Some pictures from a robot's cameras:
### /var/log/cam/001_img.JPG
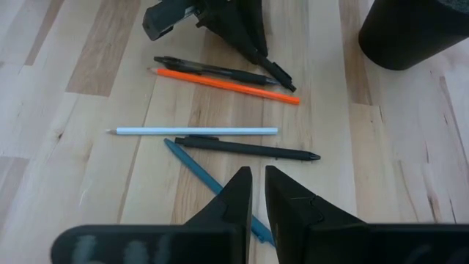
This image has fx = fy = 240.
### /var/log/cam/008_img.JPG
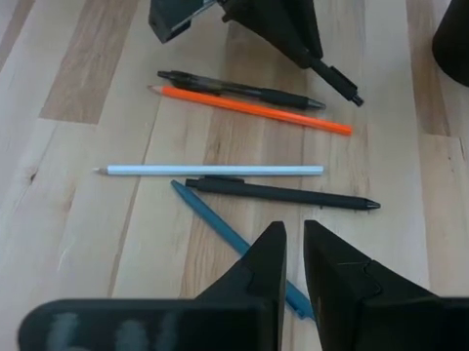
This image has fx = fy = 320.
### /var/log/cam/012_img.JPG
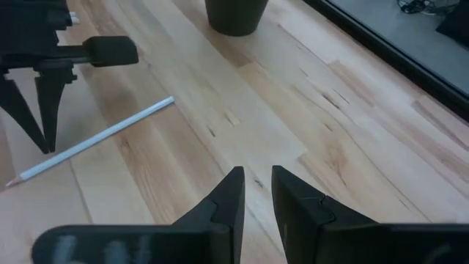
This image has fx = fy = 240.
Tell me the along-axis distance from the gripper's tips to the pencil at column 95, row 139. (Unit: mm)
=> Around 135 mm.
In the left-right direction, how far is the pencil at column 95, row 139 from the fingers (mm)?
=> Left 158 mm.
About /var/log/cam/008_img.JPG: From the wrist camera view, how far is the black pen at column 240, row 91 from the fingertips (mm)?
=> Around 185 mm.
